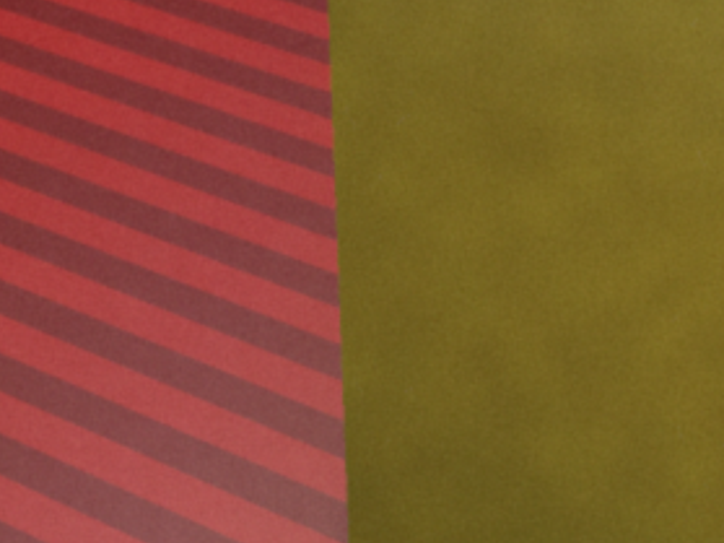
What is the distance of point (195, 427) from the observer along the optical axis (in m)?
0.594

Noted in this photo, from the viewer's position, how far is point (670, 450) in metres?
0.483

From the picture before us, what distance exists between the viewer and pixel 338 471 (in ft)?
1.902

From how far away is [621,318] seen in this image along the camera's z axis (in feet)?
1.532

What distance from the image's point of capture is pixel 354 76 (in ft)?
1.476
